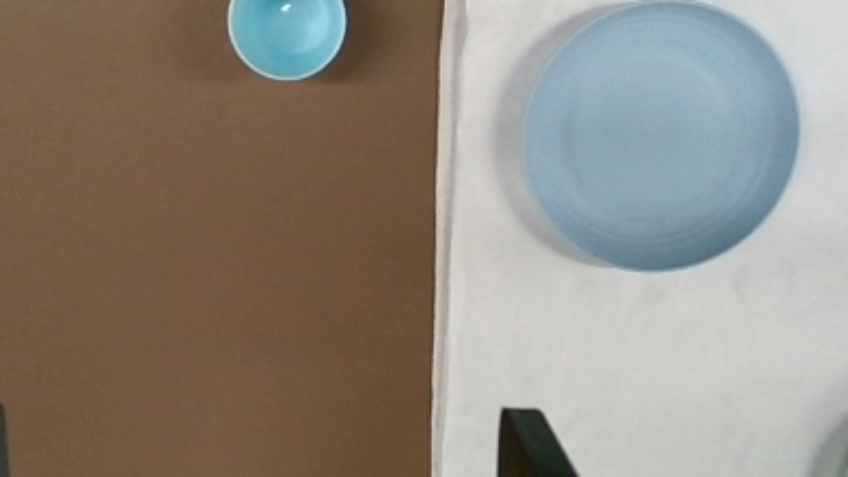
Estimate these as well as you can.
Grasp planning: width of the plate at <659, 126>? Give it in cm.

19.6

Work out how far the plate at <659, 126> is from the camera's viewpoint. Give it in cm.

61.0

